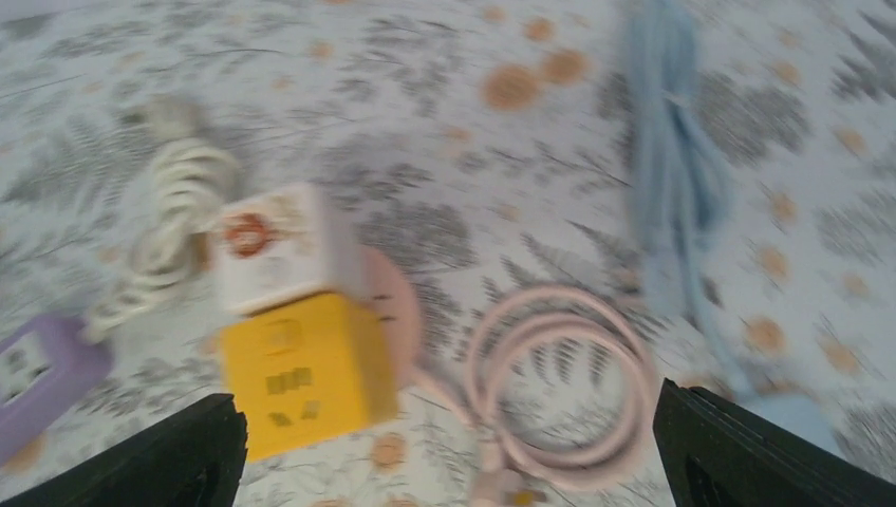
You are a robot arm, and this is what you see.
Prompt: Sideways adjustment for the white cube at 275,248?
Response: Left by 3.4 inches.

Prompt: Sideways adjustment for the yellow socket cube at 300,374?
Response: Left by 2.6 inches.

Prompt: How far is it, along the gripper's heading, from the fingertips to the white cube at 275,248?
Response: ~4.6 inches.

